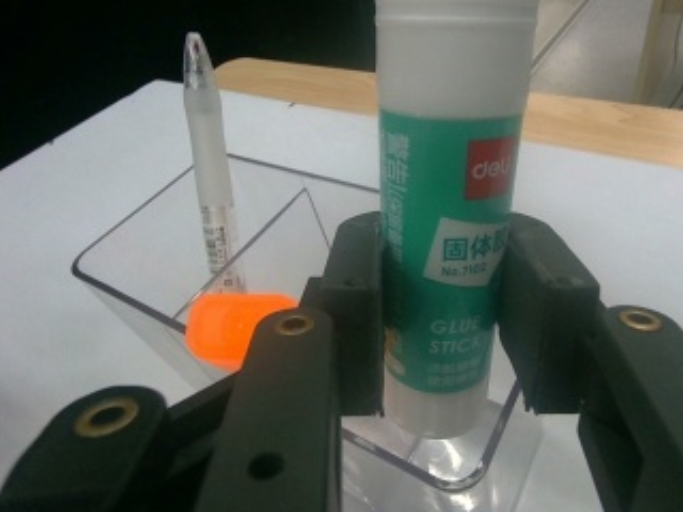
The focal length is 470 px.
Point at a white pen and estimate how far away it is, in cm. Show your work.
Location: (210, 193)
Endpoints: (192, 165), (228, 160)
Span in the image = sqrt((228 - 192)^2 + (165 - 160)^2) = 36 px
Physical span: about 1.2 cm
Depth = focal length * physical span / span in the image = 470 * 1.2 / 36 = 15.7 cm
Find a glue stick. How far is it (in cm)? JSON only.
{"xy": [449, 231], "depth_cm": 8.6}
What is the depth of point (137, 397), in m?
0.06
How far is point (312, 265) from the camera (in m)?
0.16
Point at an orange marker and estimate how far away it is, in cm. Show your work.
Location: (233, 329)
Endpoints: (196, 356), (256, 292)
Span in the image = sqrt((256 - 196)^2 + (356 - 292)^2) = 88 px
Physical span: about 1.8 cm
Depth = focal length * physical span / span in the image = 470 * 1.8 / 88 = 9.6 cm
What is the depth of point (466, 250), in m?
0.09
